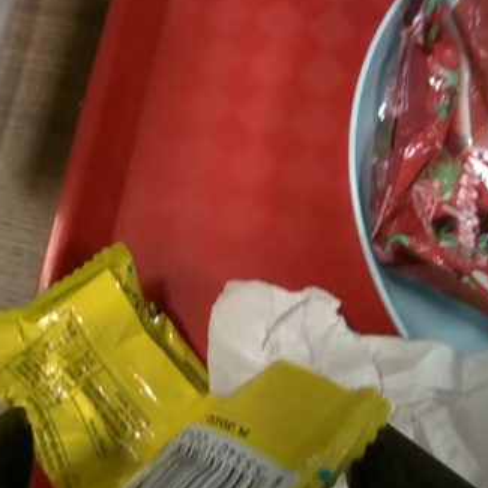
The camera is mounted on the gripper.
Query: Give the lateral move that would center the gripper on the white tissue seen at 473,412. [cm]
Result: 6.6 cm to the right, more or less.
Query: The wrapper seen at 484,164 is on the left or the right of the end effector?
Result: Right, I think.
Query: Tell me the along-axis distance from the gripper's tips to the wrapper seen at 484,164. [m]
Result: 0.071 m along the approach axis.
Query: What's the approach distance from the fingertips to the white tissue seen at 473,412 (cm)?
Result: It's 1.4 cm.
